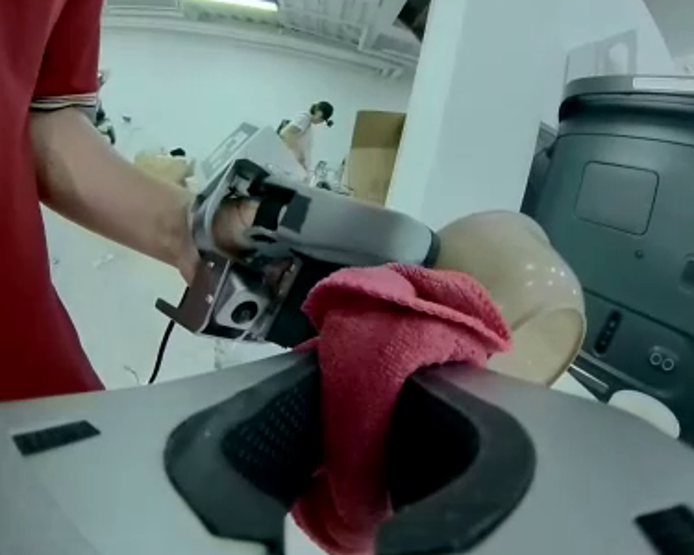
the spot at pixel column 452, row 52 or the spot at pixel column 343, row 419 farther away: The spot at pixel column 452, row 52
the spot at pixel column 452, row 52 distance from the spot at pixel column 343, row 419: 60.7 centimetres
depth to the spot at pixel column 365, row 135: 142.1 centimetres
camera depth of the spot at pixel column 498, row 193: 52.1 centimetres
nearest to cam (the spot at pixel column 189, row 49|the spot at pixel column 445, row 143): The spot at pixel column 445, row 143
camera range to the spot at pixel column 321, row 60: 282.8 centimetres
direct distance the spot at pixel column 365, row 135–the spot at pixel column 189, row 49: 317.7 centimetres
